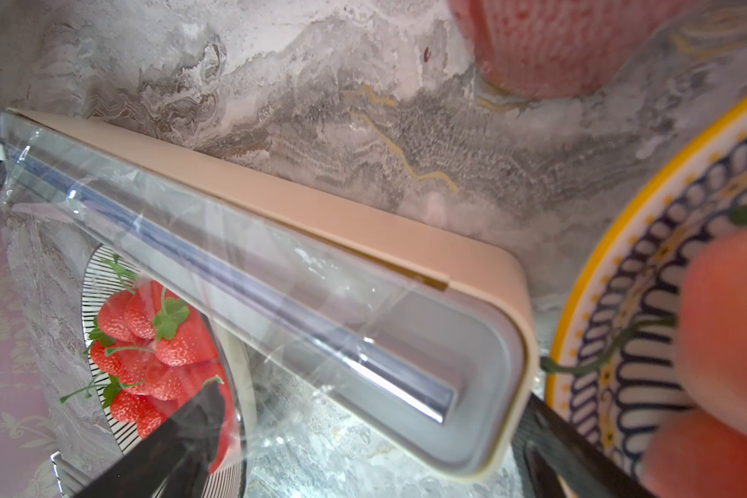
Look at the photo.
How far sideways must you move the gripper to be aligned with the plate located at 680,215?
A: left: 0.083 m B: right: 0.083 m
B: right: 0.083 m
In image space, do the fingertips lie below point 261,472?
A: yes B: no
B: no
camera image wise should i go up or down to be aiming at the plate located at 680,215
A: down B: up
B: up
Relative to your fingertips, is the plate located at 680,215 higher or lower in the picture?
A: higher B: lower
A: higher
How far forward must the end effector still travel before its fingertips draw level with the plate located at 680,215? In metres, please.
0.007 m.
